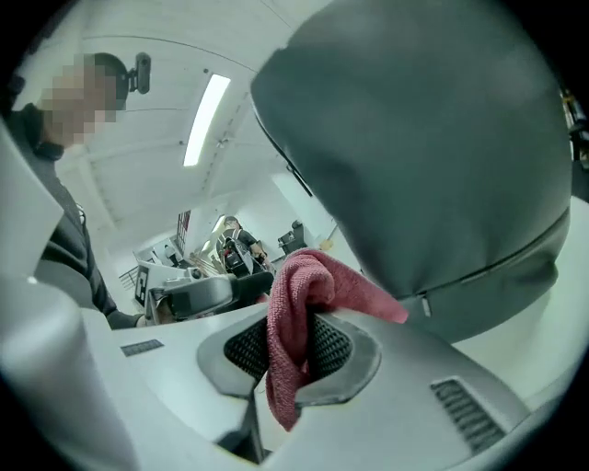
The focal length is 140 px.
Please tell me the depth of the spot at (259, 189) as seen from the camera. 373.0 centimeters
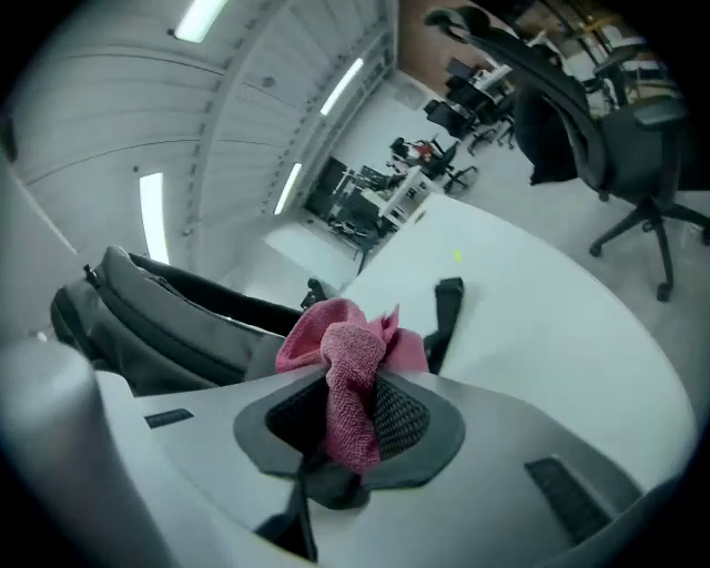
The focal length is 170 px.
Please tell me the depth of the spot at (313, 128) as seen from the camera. 257.4 centimeters
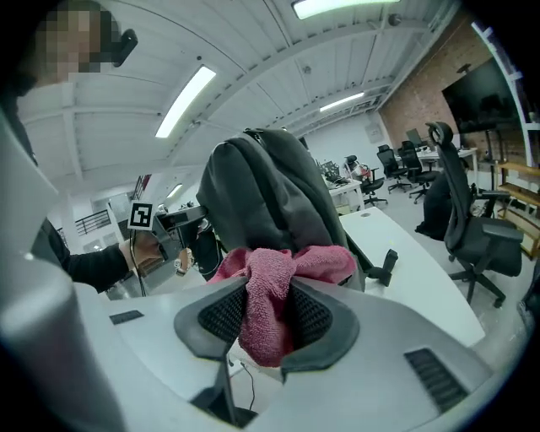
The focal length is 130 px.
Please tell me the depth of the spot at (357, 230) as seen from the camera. 55.5 centimeters
